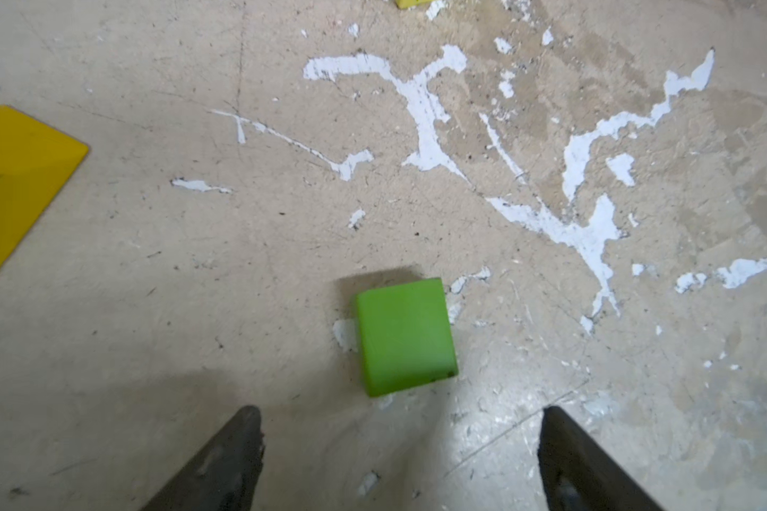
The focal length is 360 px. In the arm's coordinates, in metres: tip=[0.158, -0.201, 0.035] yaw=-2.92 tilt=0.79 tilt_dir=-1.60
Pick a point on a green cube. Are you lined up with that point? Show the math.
Green cube: pixel (406, 335)
Going straight down, the gripper lands at: (378, 413)
Gap right in the image ~ 0.006 m
Gap up in the image ~ 0.023 m
Image right, in the arm's axes = (cos(yaw), sin(yaw)) = (cos(-2.92), sin(-2.92)) = (-0.976, -0.220)
Image up, in the arm's axes = (-sin(yaw), cos(yaw)) = (0.220, -0.976)
Move = gap right * image right + gap up * image up = 0.006 * (-0.976, -0.220) + 0.023 * (0.220, -0.976) = (-0.001, -0.024) m
Goal = tip + move = (0.158, -0.201) + (-0.001, -0.024) = (0.157, -0.225) m
Length of the move = sqrt((-0.001)**2 + (-0.024)**2) = 0.024 m
Lined up (within 0.02 m)? 0.024 >= 0.02, so no
